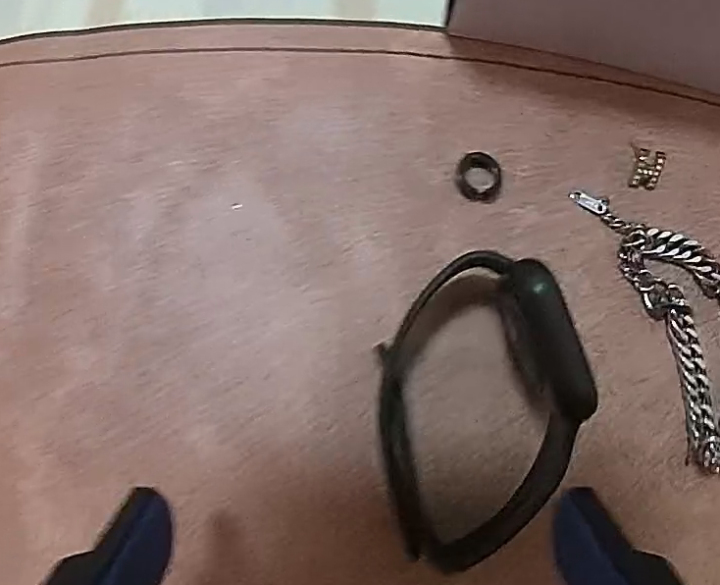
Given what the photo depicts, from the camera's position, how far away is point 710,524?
0.149m

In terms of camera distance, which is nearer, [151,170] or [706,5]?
[706,5]

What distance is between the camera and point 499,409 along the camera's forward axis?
0.503ft

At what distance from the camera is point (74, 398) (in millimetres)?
151

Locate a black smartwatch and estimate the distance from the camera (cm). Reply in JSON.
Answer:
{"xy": [485, 393], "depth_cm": 15.4}

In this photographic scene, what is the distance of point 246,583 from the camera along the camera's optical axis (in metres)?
0.144

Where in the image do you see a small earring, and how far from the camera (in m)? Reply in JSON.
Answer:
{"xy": [648, 167], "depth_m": 0.163}

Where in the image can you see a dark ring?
[480, 177]

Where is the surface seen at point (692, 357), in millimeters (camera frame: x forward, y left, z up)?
(155, -96, -18)

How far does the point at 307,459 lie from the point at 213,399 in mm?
29

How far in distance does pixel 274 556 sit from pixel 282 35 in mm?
149

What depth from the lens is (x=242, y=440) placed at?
0.151 meters

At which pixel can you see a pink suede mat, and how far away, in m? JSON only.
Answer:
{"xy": [63, 304], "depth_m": 0.155}

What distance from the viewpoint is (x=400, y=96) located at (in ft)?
0.551

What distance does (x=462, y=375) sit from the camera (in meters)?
0.155

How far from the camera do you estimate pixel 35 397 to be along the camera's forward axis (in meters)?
0.151

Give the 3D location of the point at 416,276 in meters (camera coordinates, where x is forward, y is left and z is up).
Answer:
(0.159, -0.015, 0.004)

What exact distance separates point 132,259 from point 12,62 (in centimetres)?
8.9

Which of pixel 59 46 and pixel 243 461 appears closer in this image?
pixel 243 461

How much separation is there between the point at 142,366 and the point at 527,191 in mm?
116

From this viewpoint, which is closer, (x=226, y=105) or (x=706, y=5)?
(x=706, y=5)
